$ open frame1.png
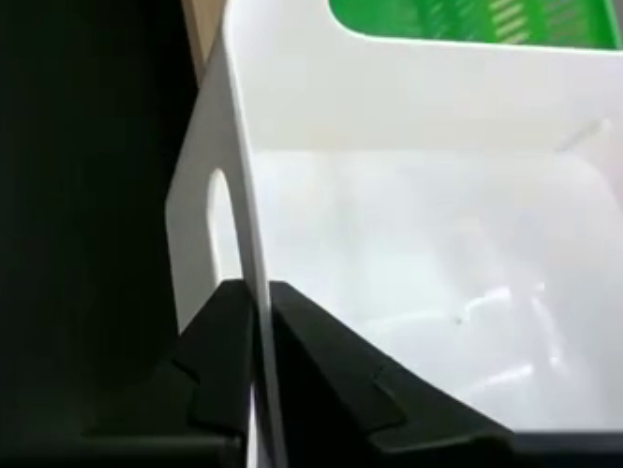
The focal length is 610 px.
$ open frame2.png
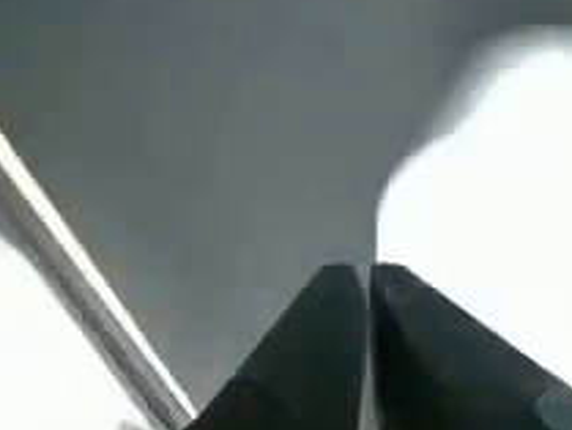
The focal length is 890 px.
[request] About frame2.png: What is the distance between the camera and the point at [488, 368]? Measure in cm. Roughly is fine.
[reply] 8 cm.
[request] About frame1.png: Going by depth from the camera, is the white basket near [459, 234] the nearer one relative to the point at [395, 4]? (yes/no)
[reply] Yes.
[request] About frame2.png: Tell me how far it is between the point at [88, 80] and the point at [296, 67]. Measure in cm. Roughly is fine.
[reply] 8 cm.
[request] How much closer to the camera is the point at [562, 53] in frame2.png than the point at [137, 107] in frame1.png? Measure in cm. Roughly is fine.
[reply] 4 cm.
